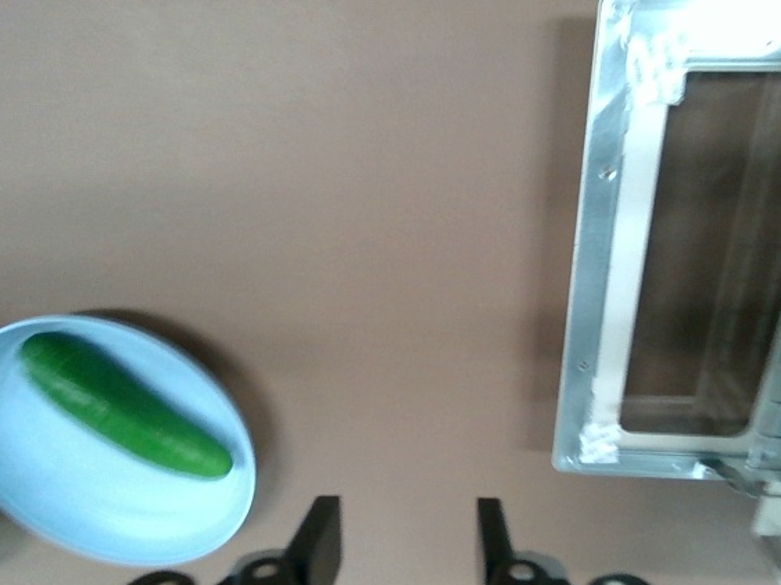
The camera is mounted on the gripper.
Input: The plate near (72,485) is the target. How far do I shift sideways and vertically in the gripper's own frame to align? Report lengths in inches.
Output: 11.9 in left, then 4.2 in down.
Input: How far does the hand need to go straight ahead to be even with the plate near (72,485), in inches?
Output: Approximately 10.6 in.
